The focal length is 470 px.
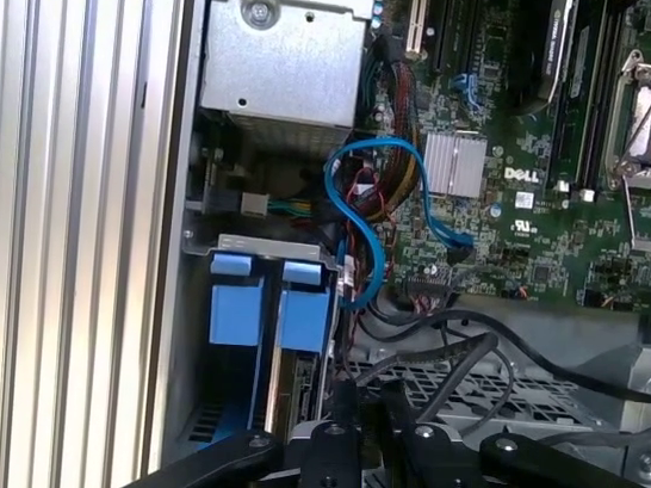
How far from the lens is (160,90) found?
347 mm

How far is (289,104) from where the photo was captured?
191 mm

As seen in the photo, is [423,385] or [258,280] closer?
[258,280]

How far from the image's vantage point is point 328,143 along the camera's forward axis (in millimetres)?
243

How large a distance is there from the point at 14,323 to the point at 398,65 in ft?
1.069

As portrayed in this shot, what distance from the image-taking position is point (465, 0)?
0.332 metres

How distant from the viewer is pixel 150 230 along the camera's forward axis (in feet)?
1.158

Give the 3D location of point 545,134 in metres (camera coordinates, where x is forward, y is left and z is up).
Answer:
(0.345, -0.161, 0.080)

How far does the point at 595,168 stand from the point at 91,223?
368 mm

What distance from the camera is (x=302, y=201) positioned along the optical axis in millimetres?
282

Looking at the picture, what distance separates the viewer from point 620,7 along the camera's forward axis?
33.1 cm

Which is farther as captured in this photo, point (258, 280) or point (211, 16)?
point (258, 280)

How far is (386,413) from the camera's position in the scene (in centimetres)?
12.8

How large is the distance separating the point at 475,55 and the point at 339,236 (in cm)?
16.7

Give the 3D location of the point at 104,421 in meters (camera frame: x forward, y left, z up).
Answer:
(0.358, 0.170, -0.137)

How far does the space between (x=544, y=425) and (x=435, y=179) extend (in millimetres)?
173

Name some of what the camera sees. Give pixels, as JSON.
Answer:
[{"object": "dark disk wire", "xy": [462, 377]}, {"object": "blue cable", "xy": [425, 191]}]

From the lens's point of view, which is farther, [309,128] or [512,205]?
[512,205]
